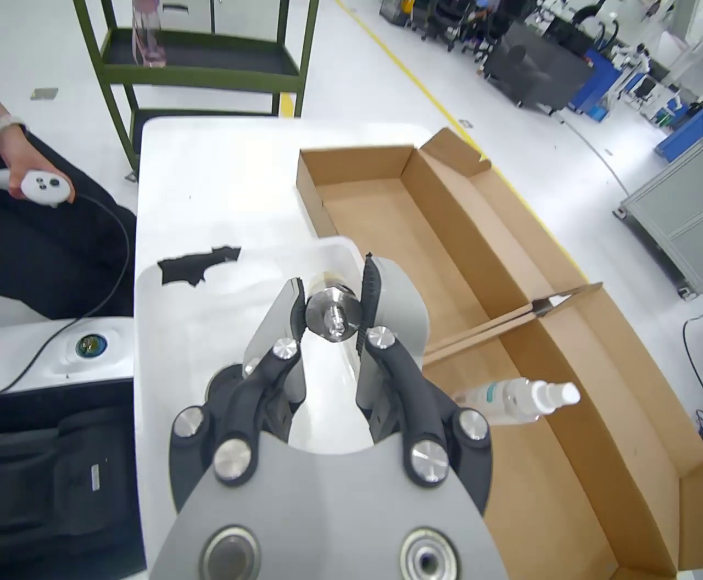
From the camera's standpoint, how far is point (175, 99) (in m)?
1.45

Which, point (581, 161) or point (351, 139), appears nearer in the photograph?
point (351, 139)

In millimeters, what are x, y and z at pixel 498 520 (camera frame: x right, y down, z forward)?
(169, 256, 255)

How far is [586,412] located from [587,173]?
309.9 centimetres

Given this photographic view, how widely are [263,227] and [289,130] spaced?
252 mm

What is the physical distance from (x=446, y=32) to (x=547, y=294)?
455.2cm

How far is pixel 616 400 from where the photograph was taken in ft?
1.02

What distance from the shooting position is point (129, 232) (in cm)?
53.1

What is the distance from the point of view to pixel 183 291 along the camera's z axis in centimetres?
25.6

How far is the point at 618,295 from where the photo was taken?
4.834 ft

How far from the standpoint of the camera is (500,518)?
10.09 inches

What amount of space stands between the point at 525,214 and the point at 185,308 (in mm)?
613

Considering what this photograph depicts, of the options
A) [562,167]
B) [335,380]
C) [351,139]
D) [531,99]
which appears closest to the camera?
[335,380]

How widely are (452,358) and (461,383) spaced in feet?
0.10

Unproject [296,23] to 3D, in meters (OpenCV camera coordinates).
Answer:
(-0.430, -2.516, 2.442)

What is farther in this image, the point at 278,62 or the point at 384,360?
the point at 278,62

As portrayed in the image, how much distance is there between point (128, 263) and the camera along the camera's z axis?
54.0cm

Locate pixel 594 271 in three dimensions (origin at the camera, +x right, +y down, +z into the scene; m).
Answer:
(1.591, -0.054, 1.533)

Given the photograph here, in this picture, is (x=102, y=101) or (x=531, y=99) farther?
(x=531, y=99)

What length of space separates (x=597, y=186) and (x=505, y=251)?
2.87m

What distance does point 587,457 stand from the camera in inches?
10.98

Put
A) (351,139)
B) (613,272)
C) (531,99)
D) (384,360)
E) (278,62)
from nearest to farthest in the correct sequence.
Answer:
1. (384,360)
2. (351,139)
3. (278,62)
4. (613,272)
5. (531,99)

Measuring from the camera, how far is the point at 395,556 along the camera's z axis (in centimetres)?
4.3
